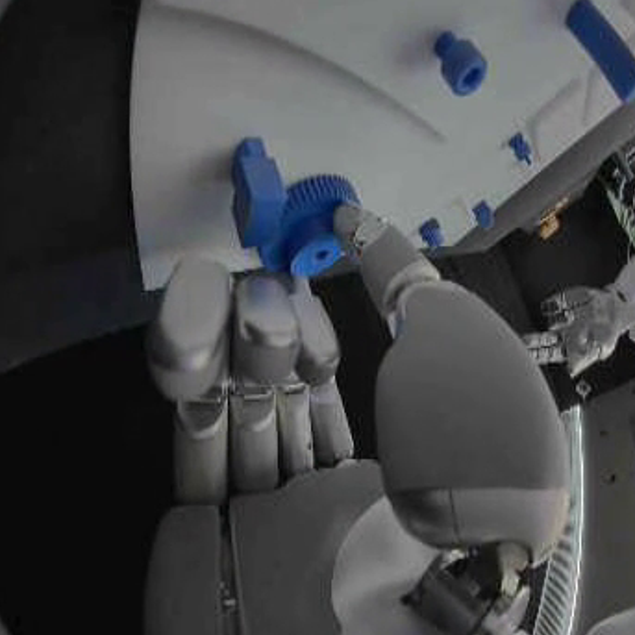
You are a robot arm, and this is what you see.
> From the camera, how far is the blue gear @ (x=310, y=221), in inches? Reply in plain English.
Seen from the camera, the blue gear @ (x=310, y=221) lies at a depth of 4.8 inches.
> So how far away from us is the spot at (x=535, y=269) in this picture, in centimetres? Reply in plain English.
From the viewpoint of this photo, the spot at (x=535, y=269) is 171.7 centimetres away.
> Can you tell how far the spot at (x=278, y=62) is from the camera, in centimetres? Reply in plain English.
Along the camera's viewing axis, the spot at (x=278, y=62) is 5.9 centimetres out.
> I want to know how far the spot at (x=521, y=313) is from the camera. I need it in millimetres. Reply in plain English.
The spot at (x=521, y=313) has a depth from the camera of 1695 millimetres.
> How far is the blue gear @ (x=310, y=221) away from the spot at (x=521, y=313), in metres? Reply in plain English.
A straight line from the blue gear @ (x=310, y=221) to the spot at (x=521, y=313) would be 2.356 metres long.
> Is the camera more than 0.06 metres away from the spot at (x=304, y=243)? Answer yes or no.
yes
